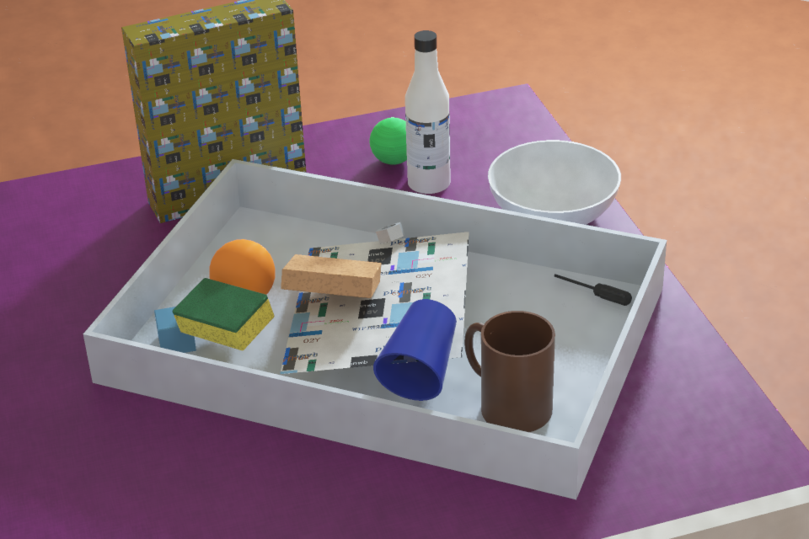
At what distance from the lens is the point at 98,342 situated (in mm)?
1848

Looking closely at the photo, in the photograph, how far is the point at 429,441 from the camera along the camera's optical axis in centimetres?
174.3

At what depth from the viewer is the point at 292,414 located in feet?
5.901

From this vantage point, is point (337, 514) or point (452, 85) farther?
point (452, 85)

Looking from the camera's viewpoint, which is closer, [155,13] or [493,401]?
[493,401]

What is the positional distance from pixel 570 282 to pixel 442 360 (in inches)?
13.07

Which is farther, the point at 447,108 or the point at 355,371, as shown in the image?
the point at 447,108

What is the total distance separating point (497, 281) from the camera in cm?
202.6

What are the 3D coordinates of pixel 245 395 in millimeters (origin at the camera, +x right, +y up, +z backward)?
(-182, -144, -1809)

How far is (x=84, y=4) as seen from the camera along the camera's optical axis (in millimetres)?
4320

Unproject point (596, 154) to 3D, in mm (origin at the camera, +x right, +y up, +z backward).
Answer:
(263, 158, -2164)

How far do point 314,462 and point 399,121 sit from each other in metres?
0.634

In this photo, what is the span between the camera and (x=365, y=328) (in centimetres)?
186.4

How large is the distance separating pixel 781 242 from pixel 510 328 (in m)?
1.677

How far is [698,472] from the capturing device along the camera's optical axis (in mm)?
1740

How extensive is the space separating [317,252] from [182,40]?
322mm

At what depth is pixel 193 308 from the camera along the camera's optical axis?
187.1 centimetres

